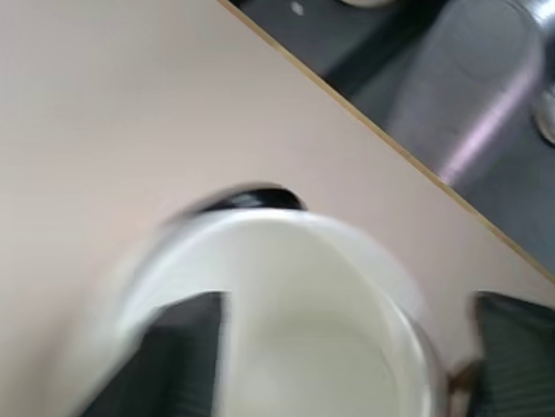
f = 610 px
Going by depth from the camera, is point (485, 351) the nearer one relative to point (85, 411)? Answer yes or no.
no

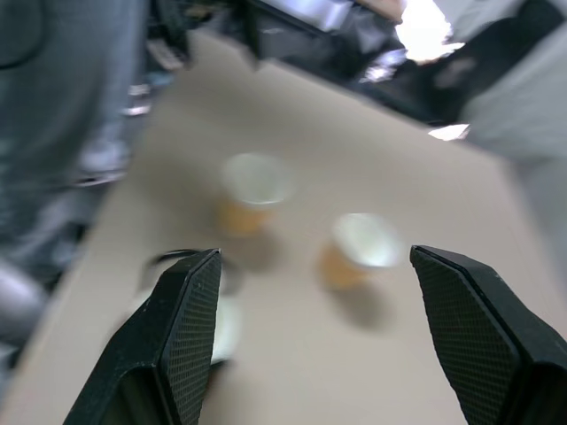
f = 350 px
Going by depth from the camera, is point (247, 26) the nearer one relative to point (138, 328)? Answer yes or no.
no

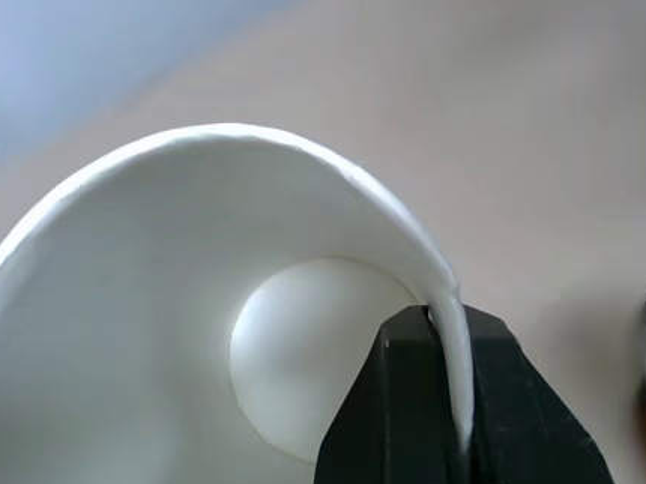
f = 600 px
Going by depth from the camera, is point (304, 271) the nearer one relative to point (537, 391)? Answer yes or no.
no

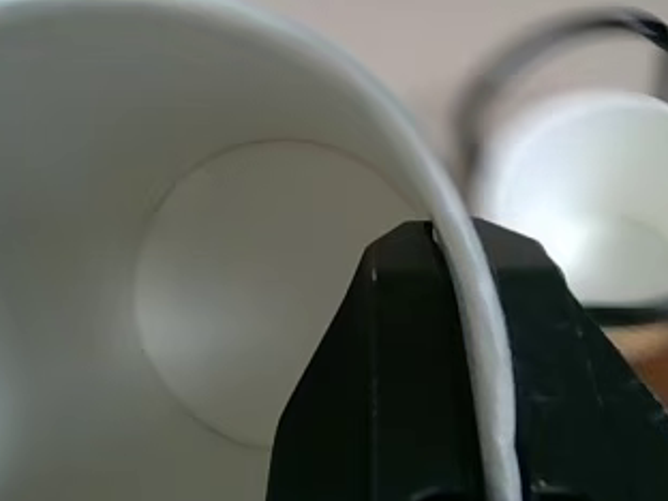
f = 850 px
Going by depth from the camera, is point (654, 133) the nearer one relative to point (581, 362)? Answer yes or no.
no

